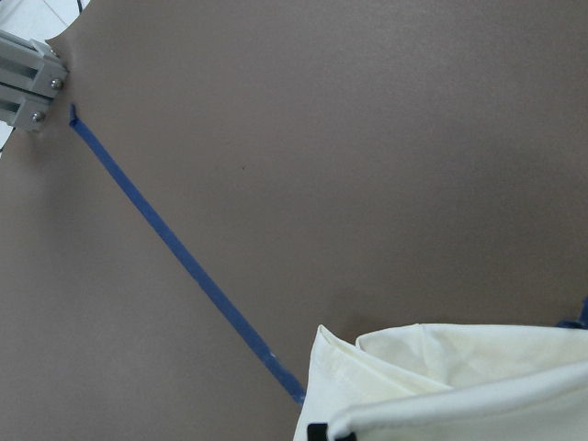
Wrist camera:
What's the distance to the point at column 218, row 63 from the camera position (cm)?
28.9 cm

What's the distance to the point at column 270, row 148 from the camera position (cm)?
26.6 cm

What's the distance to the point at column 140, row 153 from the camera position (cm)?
31.7 cm

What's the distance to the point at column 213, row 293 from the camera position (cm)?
28.0 cm

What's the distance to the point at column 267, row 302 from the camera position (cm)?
26.1 cm

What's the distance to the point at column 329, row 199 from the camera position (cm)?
24.6 cm

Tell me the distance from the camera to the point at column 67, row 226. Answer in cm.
35.0 cm

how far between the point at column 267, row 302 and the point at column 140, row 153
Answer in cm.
15.2 cm

